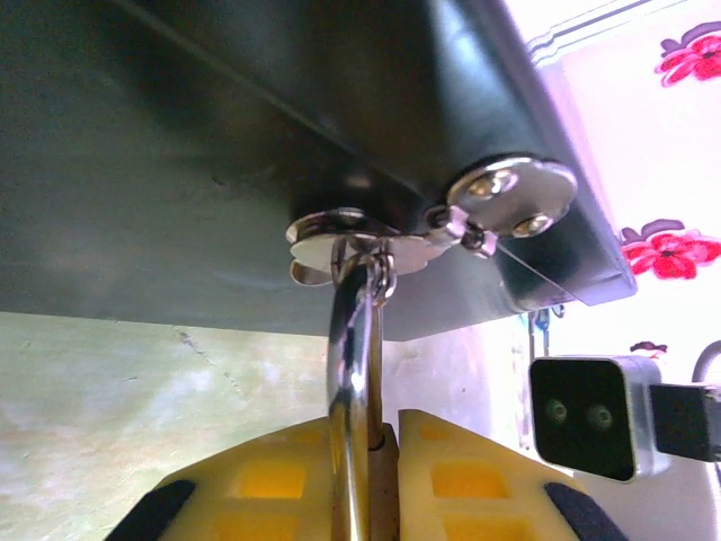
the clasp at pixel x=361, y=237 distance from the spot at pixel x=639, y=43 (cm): 78.2
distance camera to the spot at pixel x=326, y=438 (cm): 7.6
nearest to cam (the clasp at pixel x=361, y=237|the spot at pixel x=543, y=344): clasp at pixel x=361, y=237
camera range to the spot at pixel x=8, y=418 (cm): 9.3
